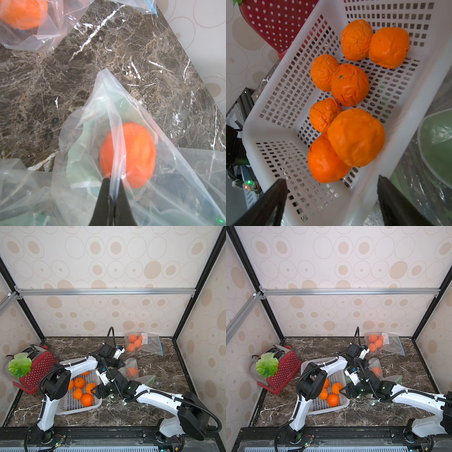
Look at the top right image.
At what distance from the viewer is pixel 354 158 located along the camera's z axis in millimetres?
146

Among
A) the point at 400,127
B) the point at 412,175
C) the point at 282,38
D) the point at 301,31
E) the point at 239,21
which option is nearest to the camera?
the point at 400,127

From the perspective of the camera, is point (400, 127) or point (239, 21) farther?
point (239, 21)

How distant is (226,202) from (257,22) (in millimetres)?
477

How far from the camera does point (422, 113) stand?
122mm

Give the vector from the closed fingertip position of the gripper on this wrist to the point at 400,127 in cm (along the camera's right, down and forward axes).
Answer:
(6.3, -3.7, 3.0)

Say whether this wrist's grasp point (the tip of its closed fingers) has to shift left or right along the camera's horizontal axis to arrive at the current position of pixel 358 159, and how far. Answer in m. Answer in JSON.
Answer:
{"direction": "right", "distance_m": 0.027}

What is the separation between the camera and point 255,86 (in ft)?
1.78

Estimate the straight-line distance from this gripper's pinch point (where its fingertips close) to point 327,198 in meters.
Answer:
0.12

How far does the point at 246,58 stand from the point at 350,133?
1.774ft

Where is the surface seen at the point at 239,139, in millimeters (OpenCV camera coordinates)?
(-254, 62, 308)

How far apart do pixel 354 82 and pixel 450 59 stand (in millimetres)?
116

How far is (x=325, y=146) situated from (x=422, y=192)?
149 mm

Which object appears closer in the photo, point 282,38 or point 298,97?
point 298,97

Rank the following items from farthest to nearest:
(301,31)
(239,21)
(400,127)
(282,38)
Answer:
(239,21) > (282,38) > (301,31) > (400,127)

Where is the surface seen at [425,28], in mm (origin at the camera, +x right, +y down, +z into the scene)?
(137, -127, 210)

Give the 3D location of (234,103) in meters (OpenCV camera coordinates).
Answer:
(-0.455, -0.039, 0.523)

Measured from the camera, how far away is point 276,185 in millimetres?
80

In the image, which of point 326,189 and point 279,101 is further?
point 279,101

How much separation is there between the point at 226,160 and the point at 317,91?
24.5 centimetres

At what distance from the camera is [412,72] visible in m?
0.24

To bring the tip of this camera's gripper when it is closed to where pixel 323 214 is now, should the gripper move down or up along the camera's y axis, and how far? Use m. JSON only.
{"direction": "down", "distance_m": 0.075}

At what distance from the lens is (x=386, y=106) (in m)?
0.24

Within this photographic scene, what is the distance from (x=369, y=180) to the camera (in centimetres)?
12.3

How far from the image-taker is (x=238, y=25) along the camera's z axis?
1.335 feet

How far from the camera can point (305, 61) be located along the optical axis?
0.28m

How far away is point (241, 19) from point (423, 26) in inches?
20.87
